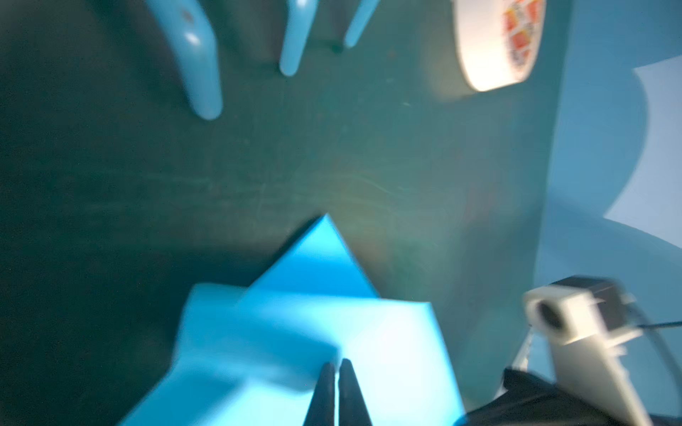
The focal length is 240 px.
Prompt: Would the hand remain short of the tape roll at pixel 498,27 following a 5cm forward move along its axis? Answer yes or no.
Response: yes

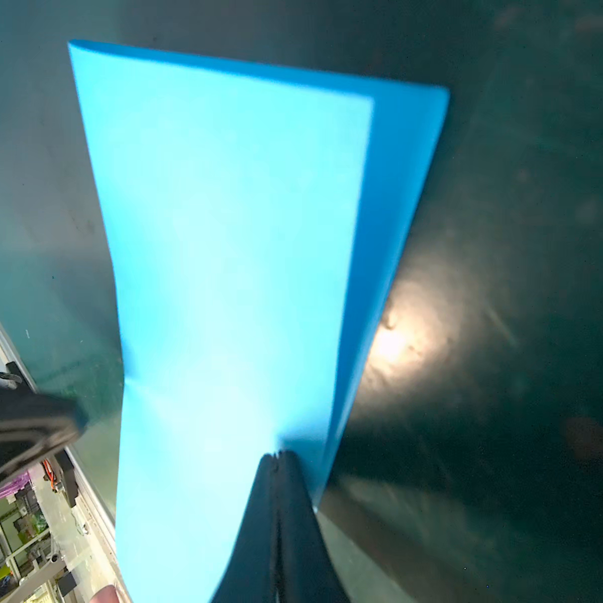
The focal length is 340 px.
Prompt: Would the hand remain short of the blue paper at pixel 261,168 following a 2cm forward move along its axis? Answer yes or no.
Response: no

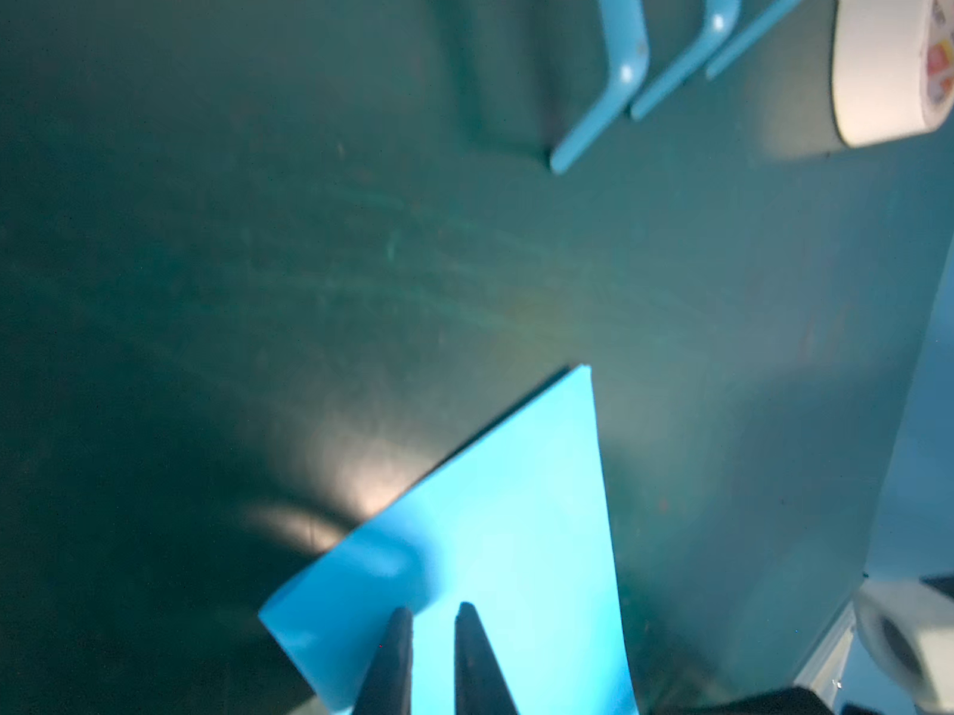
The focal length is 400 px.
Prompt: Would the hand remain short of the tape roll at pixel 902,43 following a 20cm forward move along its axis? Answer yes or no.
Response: no

